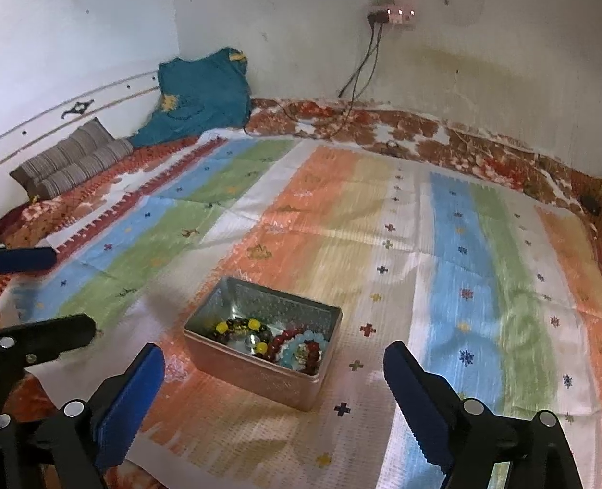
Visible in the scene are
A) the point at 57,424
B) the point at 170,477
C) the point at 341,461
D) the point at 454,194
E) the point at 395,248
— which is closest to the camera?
the point at 57,424

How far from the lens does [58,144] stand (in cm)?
68.4

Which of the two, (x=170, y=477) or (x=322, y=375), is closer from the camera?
(x=170, y=477)

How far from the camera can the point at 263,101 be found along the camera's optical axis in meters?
1.113

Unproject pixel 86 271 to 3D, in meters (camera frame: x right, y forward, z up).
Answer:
(-0.360, 0.401, -0.039)

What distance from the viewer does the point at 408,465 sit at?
206 millimetres

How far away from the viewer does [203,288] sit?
1.280 feet

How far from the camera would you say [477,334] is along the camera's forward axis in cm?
33.9

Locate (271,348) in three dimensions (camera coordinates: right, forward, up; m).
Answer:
(-0.032, 0.315, -0.115)

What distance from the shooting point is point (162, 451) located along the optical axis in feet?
0.624

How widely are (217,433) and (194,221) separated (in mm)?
389

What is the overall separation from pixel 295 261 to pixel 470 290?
28.0cm

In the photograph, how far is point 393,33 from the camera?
82.4cm

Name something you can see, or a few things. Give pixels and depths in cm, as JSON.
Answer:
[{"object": "teal garment", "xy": [202, 95], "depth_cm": 99.8}, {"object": "striped cloth", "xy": [496, 291], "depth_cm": 39.6}, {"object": "floral blanket", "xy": [496, 146], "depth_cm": 82.3}, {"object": "striped cushion", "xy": [73, 157], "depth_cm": 69.9}, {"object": "open metal tin", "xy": [250, 374], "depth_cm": 25.5}]

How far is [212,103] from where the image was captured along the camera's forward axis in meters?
0.966

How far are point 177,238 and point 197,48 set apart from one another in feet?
3.806

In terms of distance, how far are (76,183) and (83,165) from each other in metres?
0.078

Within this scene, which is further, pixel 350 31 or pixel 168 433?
pixel 350 31
